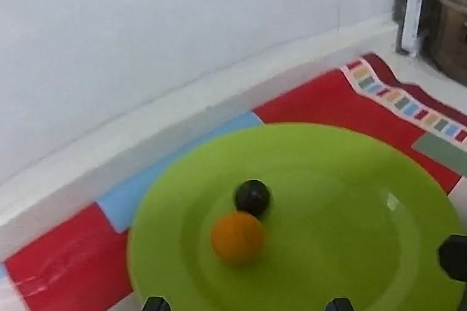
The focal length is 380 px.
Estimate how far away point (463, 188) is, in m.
0.28
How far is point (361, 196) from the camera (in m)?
0.27
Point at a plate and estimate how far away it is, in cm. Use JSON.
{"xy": [314, 304], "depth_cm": 21.7}
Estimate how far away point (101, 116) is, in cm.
25.8
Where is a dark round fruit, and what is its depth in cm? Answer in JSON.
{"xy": [252, 196], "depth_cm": 25.3}
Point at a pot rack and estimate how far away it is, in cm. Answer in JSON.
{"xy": [412, 2], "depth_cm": 40.2}
